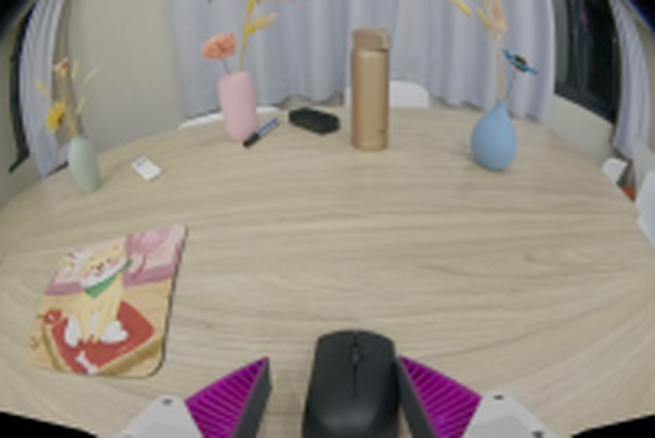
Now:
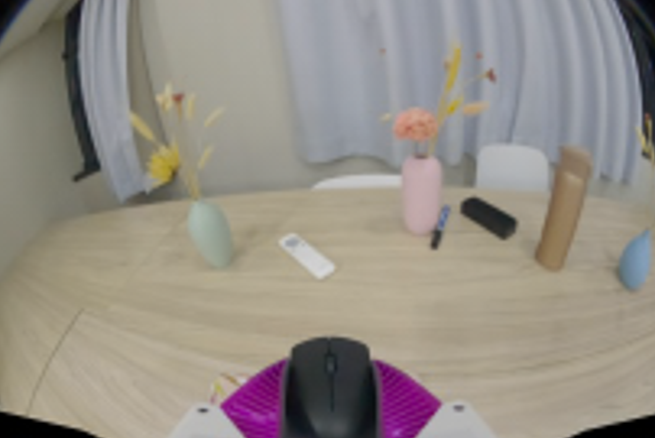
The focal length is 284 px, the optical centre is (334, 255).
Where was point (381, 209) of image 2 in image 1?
[220, 130]
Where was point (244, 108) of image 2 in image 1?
[140, 77]
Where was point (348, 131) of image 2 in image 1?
hidden
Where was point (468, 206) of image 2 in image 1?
[296, 115]
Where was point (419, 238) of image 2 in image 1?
[240, 143]
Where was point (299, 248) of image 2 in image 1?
[144, 165]
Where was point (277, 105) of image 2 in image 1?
[165, 70]
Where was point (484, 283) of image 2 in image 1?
[282, 163]
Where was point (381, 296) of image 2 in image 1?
[185, 182]
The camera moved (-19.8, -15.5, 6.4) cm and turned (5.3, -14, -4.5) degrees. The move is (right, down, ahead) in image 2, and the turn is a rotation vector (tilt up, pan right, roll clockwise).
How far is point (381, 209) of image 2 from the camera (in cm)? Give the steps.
Match in image 1: (220, 130)
Lens distortion: too large to triangulate
Depth ~ 60.5 cm
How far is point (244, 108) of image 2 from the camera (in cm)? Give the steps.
Match in image 1: (140, 77)
Lens distortion: too large to triangulate
Depth ~ 99.0 cm
